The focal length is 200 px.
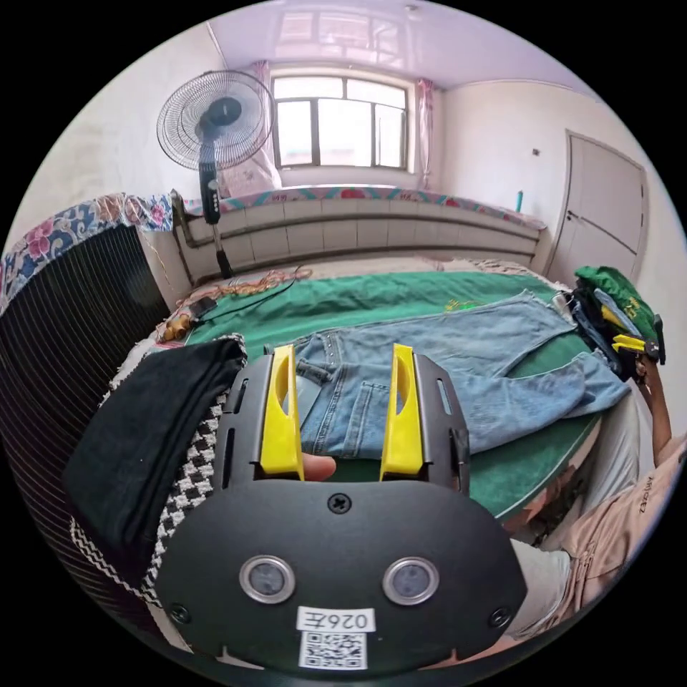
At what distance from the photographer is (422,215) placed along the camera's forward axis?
2.01m

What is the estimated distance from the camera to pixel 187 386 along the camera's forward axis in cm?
41.1

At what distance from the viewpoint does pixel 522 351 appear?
70.4 centimetres

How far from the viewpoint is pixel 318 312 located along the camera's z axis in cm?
96.7

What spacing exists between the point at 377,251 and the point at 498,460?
7.520 feet

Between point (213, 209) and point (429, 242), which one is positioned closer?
point (213, 209)

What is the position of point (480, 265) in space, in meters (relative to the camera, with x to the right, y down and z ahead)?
(1.264, -0.789, 1.552)

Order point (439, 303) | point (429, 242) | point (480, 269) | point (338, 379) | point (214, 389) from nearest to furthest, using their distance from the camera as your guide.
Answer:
1. point (214, 389)
2. point (338, 379)
3. point (439, 303)
4. point (480, 269)
5. point (429, 242)

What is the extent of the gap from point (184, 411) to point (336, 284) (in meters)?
0.97

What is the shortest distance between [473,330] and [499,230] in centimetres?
306.6

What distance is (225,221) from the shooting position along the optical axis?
1511 mm

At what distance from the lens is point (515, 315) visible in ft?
2.94

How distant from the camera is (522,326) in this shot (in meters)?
0.82

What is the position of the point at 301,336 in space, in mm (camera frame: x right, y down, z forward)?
(-188, -51, 828)

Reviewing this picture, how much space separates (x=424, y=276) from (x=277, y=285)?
3.039 feet

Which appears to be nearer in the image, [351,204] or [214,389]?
[214,389]

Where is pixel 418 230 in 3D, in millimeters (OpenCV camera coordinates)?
(888, -1469, 2145)

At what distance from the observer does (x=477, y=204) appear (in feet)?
6.41

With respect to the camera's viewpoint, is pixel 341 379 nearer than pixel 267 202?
Yes

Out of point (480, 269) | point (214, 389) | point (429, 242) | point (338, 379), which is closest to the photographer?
point (214, 389)

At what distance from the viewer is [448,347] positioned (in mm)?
730

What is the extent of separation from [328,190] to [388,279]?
4.182ft

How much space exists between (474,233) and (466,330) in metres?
2.59
